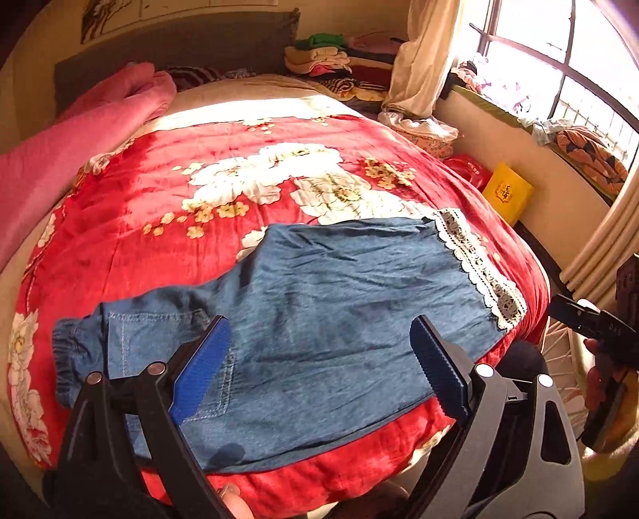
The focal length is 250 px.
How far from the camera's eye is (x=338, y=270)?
258 millimetres

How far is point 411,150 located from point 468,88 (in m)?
1.547

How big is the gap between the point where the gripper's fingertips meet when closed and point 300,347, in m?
0.086

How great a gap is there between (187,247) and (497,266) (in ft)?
1.454

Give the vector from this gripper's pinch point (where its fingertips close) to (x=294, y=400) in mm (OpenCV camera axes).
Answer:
(-19, 80, 39)

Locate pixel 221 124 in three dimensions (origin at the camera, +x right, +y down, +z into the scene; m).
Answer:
(-0.265, -0.355, 0.565)

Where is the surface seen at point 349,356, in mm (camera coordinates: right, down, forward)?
(27, 88, 200)

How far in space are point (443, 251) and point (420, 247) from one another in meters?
0.036

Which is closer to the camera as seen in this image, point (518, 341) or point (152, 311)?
point (152, 311)

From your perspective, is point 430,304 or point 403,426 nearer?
point 403,426

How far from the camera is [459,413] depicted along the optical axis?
0.058 metres

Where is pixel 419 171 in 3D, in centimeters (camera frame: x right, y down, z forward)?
(21.2, -17.5, 46.6)

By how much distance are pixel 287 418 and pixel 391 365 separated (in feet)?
0.331

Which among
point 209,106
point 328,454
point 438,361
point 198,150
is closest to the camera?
point 438,361

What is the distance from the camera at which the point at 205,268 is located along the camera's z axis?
9.87 inches

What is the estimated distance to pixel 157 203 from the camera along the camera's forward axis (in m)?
0.304

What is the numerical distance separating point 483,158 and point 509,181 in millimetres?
347

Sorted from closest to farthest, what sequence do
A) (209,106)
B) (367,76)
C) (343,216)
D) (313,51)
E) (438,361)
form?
(438,361) → (343,216) → (209,106) → (313,51) → (367,76)

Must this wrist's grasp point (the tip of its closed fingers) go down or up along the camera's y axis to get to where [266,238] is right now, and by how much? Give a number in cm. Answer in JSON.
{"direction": "up", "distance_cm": 5.3}

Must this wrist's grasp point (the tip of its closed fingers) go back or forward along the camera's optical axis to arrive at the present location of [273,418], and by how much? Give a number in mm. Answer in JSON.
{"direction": "forward", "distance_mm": 25}

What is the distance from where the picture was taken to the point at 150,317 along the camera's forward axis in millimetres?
173

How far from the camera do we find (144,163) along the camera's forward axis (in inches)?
15.43

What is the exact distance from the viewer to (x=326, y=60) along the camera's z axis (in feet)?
4.238

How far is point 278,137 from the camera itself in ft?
1.701

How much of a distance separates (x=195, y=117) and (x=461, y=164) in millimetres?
1558

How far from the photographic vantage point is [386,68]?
4.563 feet

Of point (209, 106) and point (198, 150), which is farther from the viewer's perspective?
point (209, 106)
